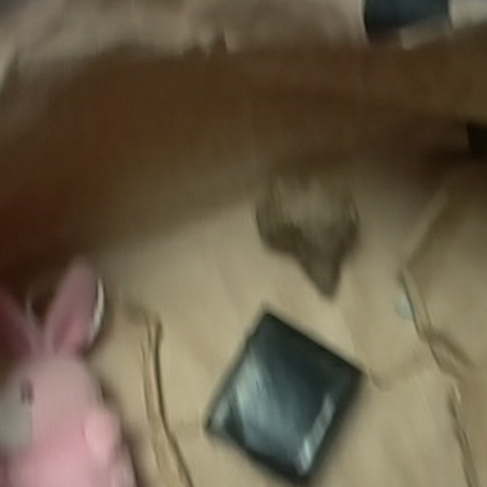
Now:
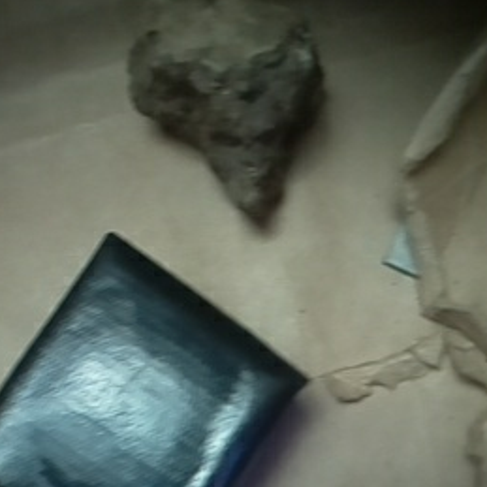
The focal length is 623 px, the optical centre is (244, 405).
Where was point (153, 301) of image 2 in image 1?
[290, 341]
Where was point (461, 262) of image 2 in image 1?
[436, 307]
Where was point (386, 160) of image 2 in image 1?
[391, 256]
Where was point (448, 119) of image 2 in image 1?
[423, 238]
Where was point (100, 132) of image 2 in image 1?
[238, 251]
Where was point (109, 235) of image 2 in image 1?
[264, 310]
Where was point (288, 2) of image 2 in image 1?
[332, 174]
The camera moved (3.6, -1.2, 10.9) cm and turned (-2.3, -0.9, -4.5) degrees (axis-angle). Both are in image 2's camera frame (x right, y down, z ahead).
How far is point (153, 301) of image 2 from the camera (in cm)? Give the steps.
In image 1: (290, 341)
Lens distortion: small
Corrected for the turn = (290, 341) rotated by (2.3, 0.9, 4.5) degrees = (306, 320)
Disparity in x = 306 − 153 = 153 px
Pixels from centre = 306 − 244 = 62 px
Depth = (focal length × move right − pixels from centre × move ahead) ÷ disparity = (623 × 3.6 − 62 × 10.9) ÷ 153 = (2242.8 − 675.8) ÷ 153 = 1567 ÷ 153 = 10.2 cm
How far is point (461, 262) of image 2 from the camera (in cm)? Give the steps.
In image 1: (436, 307)
Lens distortion: small
Corrected for the turn = (436, 307) rotated by (2.3, 0.9, 4.5) degrees = (456, 297)
Disparity in y = 297 − 262 = 35 px
Pixels from centre = 297 − 405 = -108 px
Depth = (focal length × move down − pixels from centre × move ahead) ÷ disparity = (623 × (-1.2) − (-108) × 10.9) ÷ 35 = (-747.6 − (-1177.2)) ÷ 35 = 429.6 ÷ 35 = 12.3 cm
